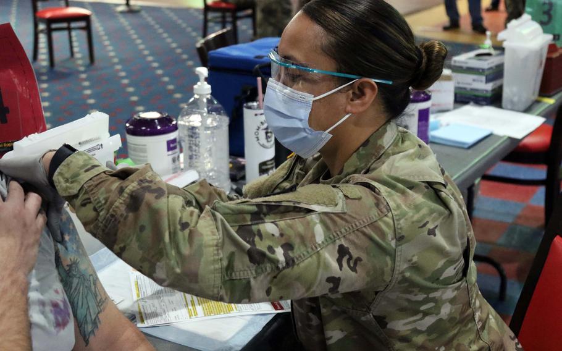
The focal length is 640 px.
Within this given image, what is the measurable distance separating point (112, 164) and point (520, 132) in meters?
1.78

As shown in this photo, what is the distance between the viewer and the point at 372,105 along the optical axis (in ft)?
4.17

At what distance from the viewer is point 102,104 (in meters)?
5.03

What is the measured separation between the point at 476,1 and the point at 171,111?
3.97 meters

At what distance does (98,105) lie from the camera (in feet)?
16.3

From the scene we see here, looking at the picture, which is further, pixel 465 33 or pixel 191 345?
pixel 465 33

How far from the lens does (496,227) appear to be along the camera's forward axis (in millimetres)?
3469

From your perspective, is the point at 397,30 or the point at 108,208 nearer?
the point at 108,208

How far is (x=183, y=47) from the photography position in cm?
686

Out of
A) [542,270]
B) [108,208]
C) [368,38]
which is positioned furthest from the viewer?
[542,270]

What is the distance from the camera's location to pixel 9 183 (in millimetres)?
1070

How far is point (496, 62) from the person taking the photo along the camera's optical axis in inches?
111

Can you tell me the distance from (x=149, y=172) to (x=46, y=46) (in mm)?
6512

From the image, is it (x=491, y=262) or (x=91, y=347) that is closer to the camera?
(x=91, y=347)

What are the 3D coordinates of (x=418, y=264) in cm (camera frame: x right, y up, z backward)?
(24, -16, -112)

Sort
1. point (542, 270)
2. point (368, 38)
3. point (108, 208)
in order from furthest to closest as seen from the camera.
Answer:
1. point (542, 270)
2. point (368, 38)
3. point (108, 208)

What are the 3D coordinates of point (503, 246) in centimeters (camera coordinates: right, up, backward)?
(113, -36, -327)

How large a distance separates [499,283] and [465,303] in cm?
180

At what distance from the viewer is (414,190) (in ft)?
3.74

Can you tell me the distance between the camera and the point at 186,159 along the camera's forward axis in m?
1.96

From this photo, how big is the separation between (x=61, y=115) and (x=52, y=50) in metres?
1.72

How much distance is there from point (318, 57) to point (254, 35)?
542 centimetres

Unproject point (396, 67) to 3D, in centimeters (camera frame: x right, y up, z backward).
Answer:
(22, 21, -124)
